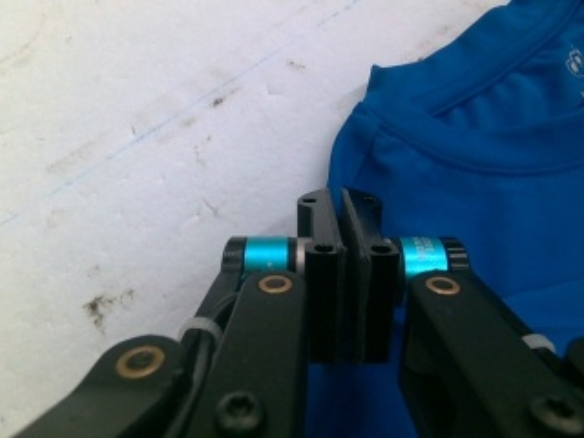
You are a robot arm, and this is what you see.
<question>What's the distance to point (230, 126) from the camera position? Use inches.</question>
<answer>5.3 in.</answer>
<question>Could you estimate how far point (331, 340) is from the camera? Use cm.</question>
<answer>8.4 cm.</answer>
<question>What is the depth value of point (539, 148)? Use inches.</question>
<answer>4.9 in.</answer>
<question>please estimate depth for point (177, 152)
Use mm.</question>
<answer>130 mm.</answer>
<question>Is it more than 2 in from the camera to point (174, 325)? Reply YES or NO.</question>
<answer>YES.</answer>
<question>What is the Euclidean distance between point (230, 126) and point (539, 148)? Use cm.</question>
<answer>10.1 cm.</answer>
